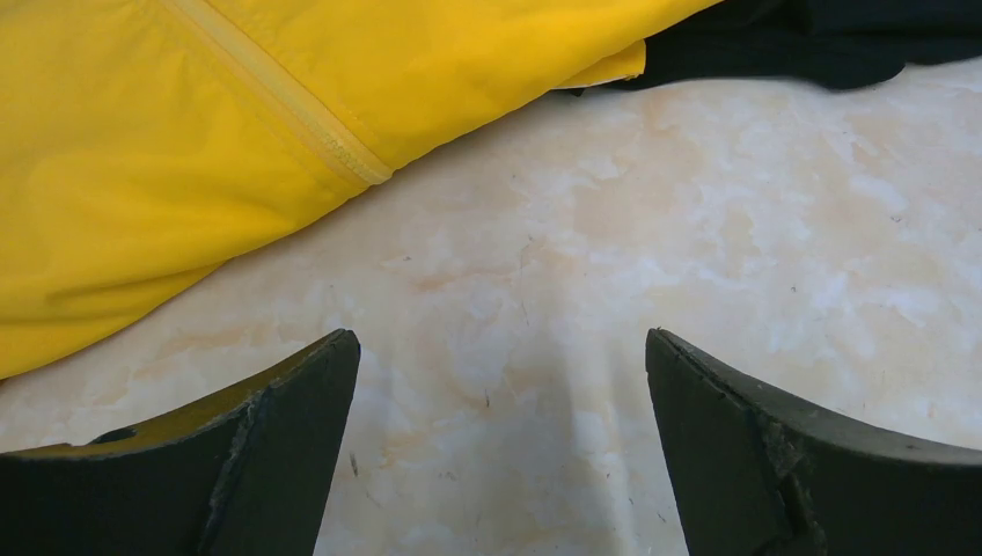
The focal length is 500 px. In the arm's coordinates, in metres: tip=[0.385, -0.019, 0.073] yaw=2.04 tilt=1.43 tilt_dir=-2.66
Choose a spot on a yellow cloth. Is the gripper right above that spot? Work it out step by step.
Yellow cloth: pixel (173, 139)
Spot straight below the gripper: (513, 402)
Error right in the picture: about -0.137 m
Error up in the picture: about 0.096 m
Picture right, in the arm's axes = (cos(yaw), sin(yaw)) = (cos(2.04), sin(2.04)) = (-0.452, 0.892)
Picture up, in the arm's axes = (-sin(yaw), cos(yaw)) = (-0.892, -0.452)
Move = error right * picture right + error up * picture up = -0.137 * (-0.452, 0.892) + 0.096 * (-0.892, -0.452) = (-0.024, -0.166) m
Goal = tip + move = (0.385, -0.019) + (-0.024, -0.166) = (0.361, -0.185) m
Length of the move = sqrt((-0.024)^2 + (-0.166)^2) = 0.168 m
Lined up (within 0.02 m)? 0.168 >= 0.02, so no
